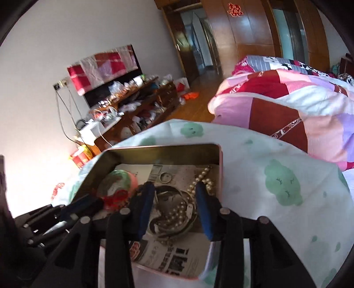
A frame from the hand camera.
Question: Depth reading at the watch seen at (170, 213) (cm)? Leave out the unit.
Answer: 14.4

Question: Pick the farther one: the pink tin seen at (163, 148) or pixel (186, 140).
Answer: pixel (186, 140)

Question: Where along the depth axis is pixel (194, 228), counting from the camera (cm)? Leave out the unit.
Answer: 13.0

